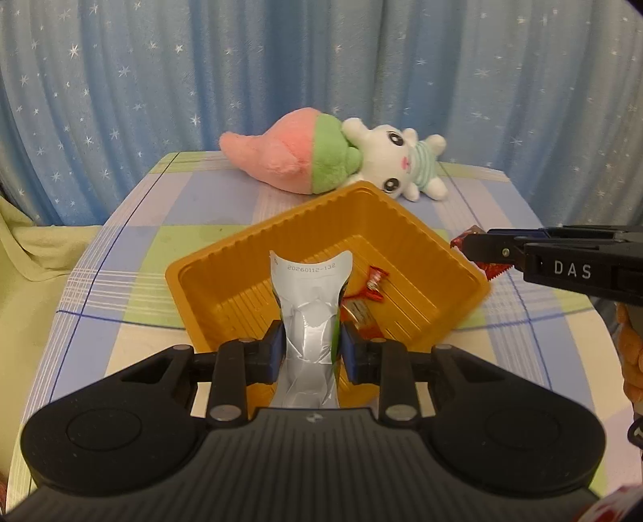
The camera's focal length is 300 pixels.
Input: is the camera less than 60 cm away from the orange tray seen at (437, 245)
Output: Yes
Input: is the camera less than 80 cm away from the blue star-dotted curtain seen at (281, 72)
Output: Yes
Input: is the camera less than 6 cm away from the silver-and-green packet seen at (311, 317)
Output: No
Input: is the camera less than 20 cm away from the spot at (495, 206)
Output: No
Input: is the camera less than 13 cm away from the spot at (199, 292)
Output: No
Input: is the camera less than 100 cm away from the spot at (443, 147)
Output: Yes
